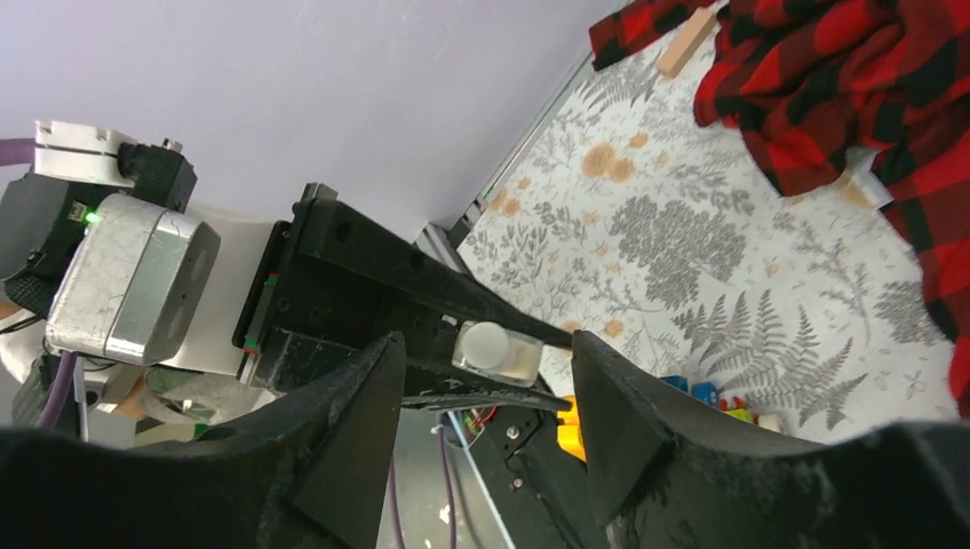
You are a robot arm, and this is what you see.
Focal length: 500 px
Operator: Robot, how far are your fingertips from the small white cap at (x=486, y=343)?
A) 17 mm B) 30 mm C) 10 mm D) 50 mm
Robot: D
